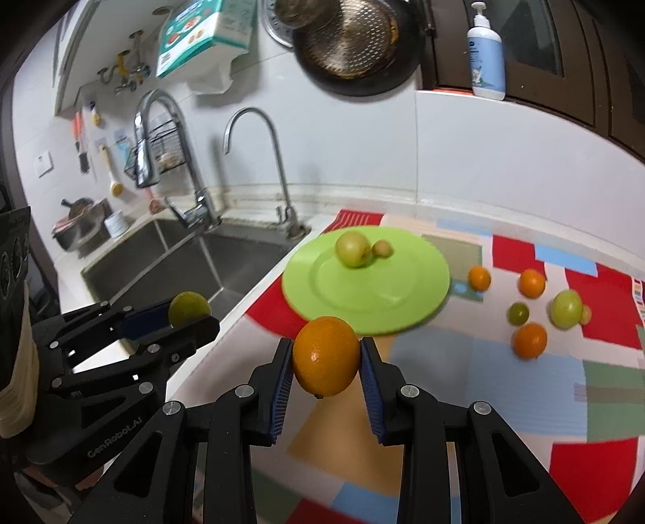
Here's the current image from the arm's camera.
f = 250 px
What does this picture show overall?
Black robot grippers are working at a kitchen counter with a sink, a plate and small fruits on a colourful patchwork cloth.
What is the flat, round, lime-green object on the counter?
It is a plate.
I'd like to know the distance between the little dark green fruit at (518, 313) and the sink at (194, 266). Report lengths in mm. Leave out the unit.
693
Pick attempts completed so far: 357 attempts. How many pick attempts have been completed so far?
357 attempts have been completed.
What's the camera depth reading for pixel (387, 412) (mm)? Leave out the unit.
71
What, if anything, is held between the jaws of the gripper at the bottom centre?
It is holding an orange fruit.
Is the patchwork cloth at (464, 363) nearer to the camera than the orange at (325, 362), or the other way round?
orange
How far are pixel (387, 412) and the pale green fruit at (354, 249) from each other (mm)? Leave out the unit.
269
